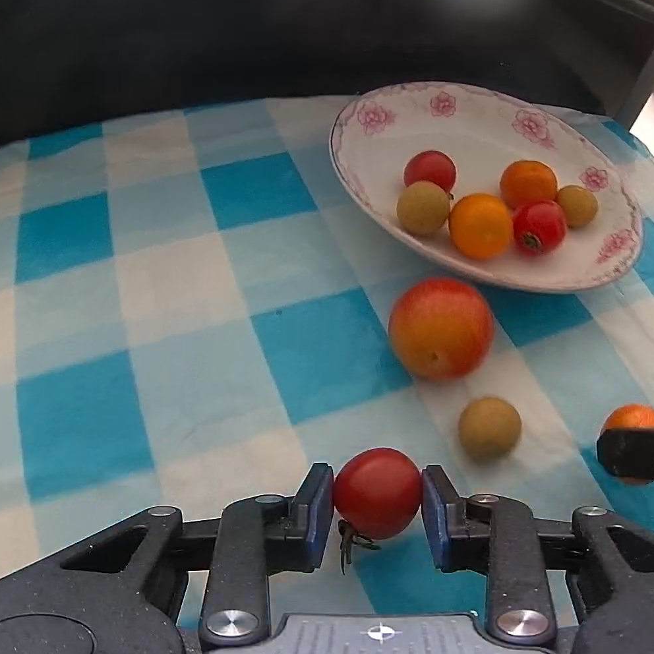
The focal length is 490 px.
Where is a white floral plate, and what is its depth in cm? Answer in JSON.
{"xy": [514, 136], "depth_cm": 29.8}
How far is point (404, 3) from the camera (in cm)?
25.4
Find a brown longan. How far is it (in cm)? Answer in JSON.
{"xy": [489, 428], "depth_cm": 18.2}
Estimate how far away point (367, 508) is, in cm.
14.0
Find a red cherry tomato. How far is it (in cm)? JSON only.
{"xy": [377, 492], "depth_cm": 14.0}
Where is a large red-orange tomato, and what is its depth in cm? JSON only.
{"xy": [440, 327], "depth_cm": 18.5}
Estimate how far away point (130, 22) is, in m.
0.210
